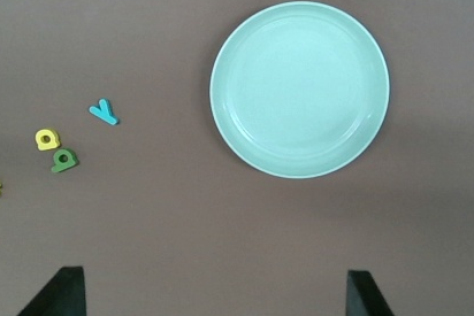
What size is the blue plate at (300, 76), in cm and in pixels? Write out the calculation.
Real size ≈ 19.8 cm
Edge pixels: (211, 89), (389, 89)
Size in the image = 389 - 211 = 178 px
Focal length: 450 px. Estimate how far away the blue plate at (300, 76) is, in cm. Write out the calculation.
Depth = focal length · real size / size in the image = 450 · 19.8 / 178 = 50.1 cm
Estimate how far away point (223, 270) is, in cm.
57.0
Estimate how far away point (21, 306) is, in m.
0.59
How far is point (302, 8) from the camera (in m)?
0.48
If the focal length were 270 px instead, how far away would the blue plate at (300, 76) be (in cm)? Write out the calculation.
Depth = focal length · real size / size in the image = 270 · 19.8 / 178 = 30.0 cm
